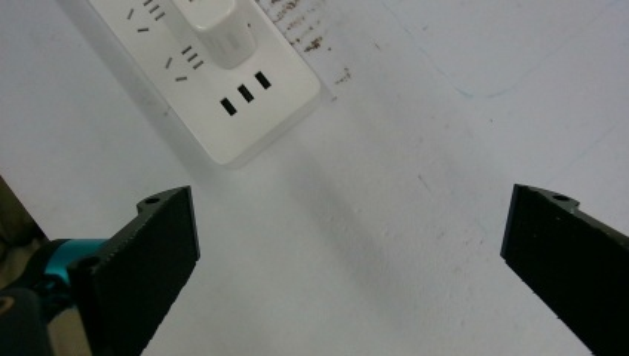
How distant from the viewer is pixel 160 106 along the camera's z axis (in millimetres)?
236

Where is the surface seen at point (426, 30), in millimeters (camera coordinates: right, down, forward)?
(85, -111, 242)

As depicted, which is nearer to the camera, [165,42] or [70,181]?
[165,42]

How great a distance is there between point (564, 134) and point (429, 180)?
10.8cm

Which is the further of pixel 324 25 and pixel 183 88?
pixel 324 25

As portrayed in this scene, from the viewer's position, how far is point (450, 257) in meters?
0.230

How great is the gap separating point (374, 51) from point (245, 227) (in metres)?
0.161

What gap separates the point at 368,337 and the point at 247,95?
185 mm

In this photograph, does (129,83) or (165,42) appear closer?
(165,42)

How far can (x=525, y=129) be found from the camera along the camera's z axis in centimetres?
23.7

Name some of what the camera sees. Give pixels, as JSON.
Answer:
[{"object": "adapter", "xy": [215, 28]}]

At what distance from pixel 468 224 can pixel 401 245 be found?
0.167 ft

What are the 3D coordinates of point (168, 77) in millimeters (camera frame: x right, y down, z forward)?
(-94, -65, 208)

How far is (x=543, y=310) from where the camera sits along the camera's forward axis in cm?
22.8

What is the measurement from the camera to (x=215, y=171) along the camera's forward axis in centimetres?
23.3

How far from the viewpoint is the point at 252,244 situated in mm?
230

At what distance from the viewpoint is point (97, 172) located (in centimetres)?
23.2

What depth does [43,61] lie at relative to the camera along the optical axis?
0.237m
